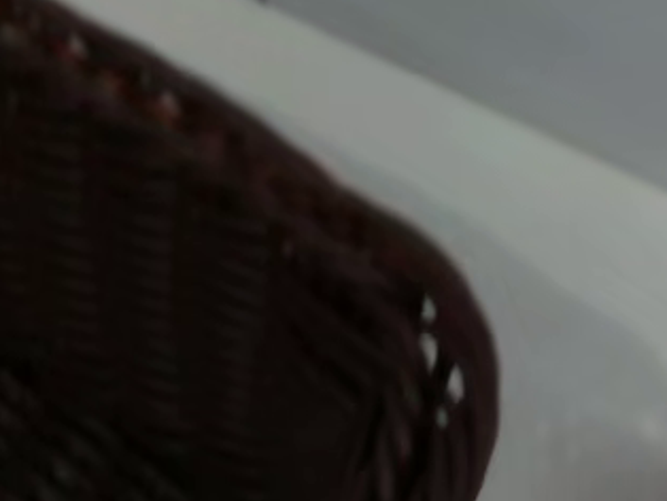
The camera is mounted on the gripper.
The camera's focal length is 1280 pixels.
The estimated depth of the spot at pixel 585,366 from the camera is 18.7 inches.
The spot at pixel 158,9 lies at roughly 23.7 inches from the camera.
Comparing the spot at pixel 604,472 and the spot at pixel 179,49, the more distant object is the spot at pixel 179,49.
